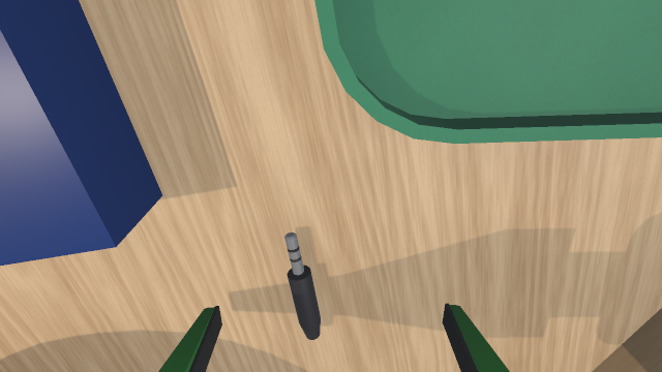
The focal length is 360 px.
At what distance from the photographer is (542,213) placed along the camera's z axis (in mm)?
106

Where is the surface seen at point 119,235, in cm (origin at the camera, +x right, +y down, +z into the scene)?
(-4.8, 1.1, 8.1)

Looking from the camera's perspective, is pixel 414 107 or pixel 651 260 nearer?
pixel 414 107

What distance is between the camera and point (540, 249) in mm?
112

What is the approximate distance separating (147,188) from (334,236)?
5.4 cm

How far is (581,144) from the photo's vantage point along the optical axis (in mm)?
97

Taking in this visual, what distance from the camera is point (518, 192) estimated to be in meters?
0.103

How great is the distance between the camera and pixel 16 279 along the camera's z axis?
0.377ft

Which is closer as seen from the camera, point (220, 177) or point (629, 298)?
point (220, 177)

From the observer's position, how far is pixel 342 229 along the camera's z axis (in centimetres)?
10.8

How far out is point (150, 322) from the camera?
0.124 m

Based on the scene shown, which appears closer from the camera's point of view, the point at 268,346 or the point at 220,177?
the point at 220,177

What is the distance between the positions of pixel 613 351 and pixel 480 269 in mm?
68

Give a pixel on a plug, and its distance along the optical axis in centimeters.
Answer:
(302, 290), 10.9 centimeters

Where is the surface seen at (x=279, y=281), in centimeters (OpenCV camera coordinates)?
(-1.7, 3.1, 11.6)

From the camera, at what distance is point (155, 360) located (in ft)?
0.432

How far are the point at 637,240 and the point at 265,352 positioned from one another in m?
0.128

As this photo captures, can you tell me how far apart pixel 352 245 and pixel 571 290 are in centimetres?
7.6
